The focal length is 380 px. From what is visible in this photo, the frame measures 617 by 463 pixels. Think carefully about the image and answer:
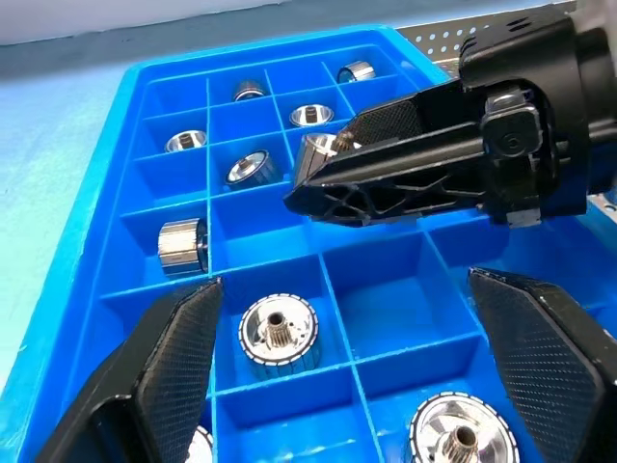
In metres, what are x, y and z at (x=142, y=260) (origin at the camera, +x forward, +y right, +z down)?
(0.216, -0.096, 0.015)

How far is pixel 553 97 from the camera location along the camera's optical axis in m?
0.10

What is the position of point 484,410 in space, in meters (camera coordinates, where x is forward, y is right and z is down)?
(0.135, 0.064, 0.064)

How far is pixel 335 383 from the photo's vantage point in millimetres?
144

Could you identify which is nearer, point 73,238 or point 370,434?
point 370,434

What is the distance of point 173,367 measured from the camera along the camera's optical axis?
7.2 cm

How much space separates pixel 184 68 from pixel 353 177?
248 mm

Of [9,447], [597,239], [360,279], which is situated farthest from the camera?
[360,279]

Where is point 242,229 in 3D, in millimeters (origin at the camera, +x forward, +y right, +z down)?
(225, -40, -4)

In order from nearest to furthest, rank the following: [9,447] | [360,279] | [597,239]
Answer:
[9,447], [597,239], [360,279]

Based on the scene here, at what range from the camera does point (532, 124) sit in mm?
98

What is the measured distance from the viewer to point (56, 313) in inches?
5.40

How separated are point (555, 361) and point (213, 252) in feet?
0.49

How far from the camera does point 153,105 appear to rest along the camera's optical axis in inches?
11.92

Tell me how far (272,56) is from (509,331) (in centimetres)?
30.1

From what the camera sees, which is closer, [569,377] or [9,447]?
[569,377]

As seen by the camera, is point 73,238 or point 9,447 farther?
point 73,238

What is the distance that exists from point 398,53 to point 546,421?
0.28 metres

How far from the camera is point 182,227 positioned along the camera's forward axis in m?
0.19

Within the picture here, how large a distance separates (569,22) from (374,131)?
8.1 centimetres

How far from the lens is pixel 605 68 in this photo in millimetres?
99

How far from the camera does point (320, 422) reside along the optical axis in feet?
0.50
